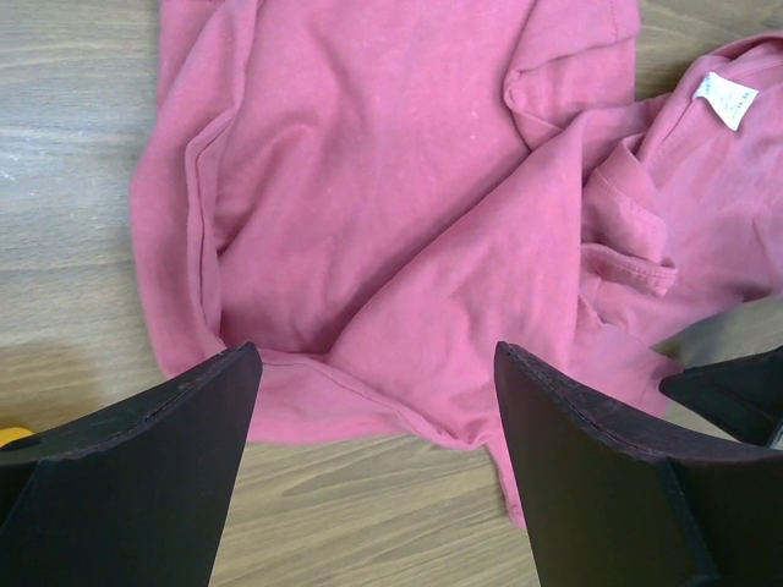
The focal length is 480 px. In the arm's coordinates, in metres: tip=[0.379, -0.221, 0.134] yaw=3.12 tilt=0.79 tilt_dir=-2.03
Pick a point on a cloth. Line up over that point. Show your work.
Cloth: at (382, 188)
Spot straight below the gripper: (299, 293)
Offset right in the picture ≈ 0.047 m
Offset up in the picture ≈ 0.054 m
Picture right, in the arm's axes = (cos(yaw), sin(yaw)) = (cos(3.12), sin(3.12)) = (-1.000, 0.022)
Picture up, in the arm's axes = (-sin(yaw), cos(yaw)) = (-0.022, -1.000)
Move = offset right * picture right + offset up * picture up = 0.047 * (-1.000, 0.022) + 0.054 * (-0.022, -1.000) = (-0.048, -0.053) m
Target = tip + move = (0.379, -0.221) + (-0.048, -0.053) = (0.331, -0.274) m
Length of the move = sqrt((-0.048)^2 + (-0.053)^2) = 0.072 m
Lined up before the move (within 0.02 m)? 0.072 >= 0.02, so no
